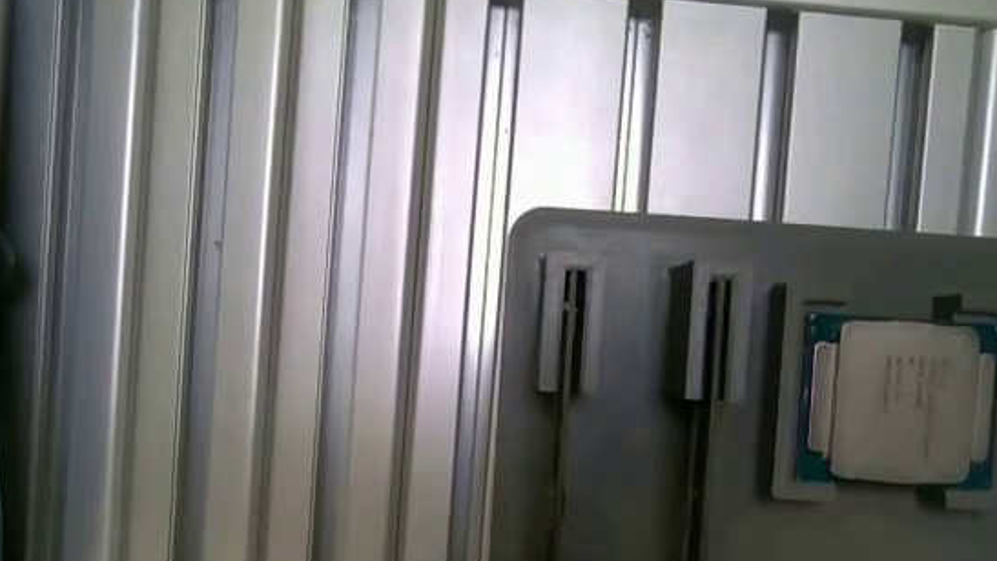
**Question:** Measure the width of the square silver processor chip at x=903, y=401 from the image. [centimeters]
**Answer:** About 3.9 cm.

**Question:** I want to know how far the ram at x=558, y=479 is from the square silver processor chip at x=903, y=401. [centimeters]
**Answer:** About 9.3 cm.

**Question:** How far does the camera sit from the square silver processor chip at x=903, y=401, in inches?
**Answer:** About 7.3 in.

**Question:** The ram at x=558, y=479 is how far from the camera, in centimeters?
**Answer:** About 19.6 cm.

